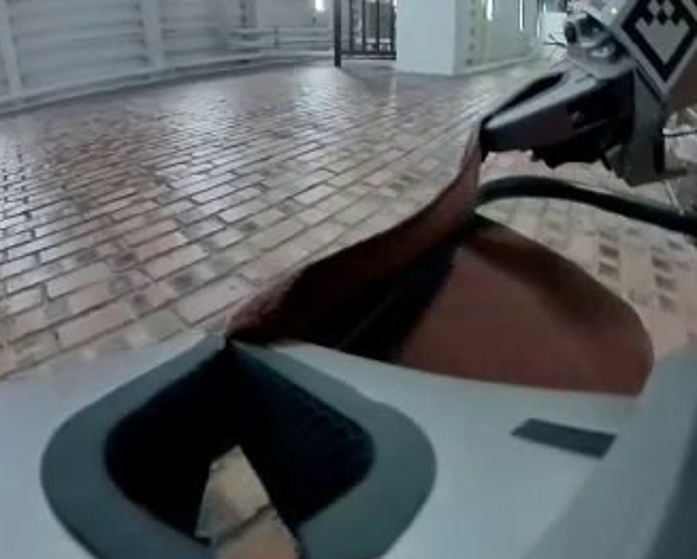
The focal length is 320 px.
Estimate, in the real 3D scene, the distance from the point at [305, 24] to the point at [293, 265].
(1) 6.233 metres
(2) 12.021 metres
(1)
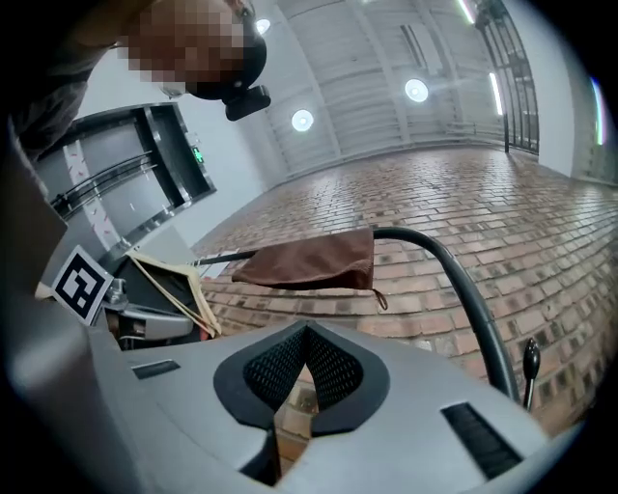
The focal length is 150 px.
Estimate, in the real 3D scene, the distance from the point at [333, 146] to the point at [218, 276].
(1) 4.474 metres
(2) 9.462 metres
(1)
